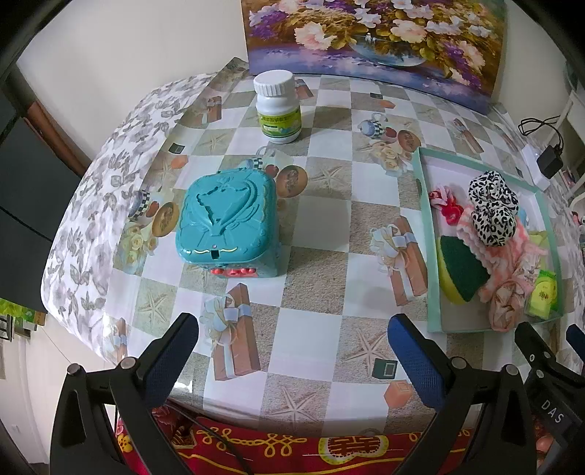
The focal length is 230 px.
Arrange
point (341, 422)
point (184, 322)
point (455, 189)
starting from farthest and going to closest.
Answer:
point (455, 189), point (341, 422), point (184, 322)

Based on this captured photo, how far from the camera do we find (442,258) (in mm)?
191

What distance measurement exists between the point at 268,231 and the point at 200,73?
64.0 cm

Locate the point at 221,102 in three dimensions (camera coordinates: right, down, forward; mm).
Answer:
(-142, -301, 366)

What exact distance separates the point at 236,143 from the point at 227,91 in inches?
7.83

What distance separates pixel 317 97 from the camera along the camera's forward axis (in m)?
0.34

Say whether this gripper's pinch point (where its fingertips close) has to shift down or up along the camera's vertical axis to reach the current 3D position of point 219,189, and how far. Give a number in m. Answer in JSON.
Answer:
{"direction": "up", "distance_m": 0.084}

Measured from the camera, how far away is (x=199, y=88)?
1.374 ft

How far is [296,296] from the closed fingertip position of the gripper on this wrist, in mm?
93

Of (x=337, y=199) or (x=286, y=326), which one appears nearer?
(x=286, y=326)

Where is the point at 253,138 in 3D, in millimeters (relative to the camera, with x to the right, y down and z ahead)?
(-59, -175, 314)

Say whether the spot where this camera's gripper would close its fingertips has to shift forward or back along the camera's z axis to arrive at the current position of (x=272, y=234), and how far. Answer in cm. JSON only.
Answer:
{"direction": "forward", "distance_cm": 3.3}

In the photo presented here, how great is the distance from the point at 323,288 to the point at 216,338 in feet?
0.40

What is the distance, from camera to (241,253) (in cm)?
15.3

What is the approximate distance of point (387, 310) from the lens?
0.21 meters

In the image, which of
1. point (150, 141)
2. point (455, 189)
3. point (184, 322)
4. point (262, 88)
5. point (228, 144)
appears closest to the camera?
point (184, 322)

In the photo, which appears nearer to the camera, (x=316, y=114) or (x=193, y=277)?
(x=193, y=277)

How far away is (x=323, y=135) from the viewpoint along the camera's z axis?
30.4cm

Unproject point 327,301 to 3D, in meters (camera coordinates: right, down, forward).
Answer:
(0.036, 0.051, 0.218)

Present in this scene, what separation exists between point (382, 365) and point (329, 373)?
5.4cm

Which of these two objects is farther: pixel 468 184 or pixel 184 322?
pixel 468 184

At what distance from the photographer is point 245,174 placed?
176mm

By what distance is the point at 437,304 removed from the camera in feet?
0.59

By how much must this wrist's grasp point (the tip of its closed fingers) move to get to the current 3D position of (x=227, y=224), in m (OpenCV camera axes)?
(-0.046, -0.054, 0.027)

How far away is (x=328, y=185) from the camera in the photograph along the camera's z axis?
0.27 meters

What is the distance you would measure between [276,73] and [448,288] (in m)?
0.32

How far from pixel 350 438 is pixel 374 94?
530 millimetres
